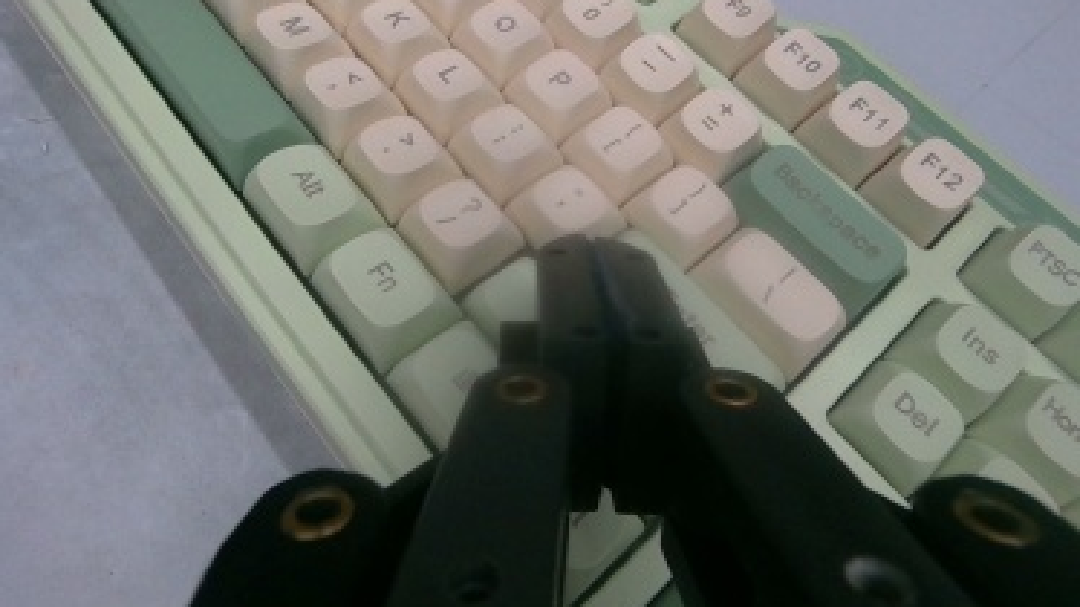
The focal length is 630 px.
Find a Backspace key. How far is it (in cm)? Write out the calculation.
Position in the image: (824, 218)
Edge pixels: (750, 162), (885, 293)
Size in pixels = √((885 − 750)² + (293 − 162)²) = 188 px
Actual size ≈ 3.6 cm
Distance from the camera = focal length × actual size / size in pixels = 630 × 3.6 / 188 = 12.1 cm
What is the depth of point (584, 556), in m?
0.086
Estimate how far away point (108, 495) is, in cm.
10.9
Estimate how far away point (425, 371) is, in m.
0.100
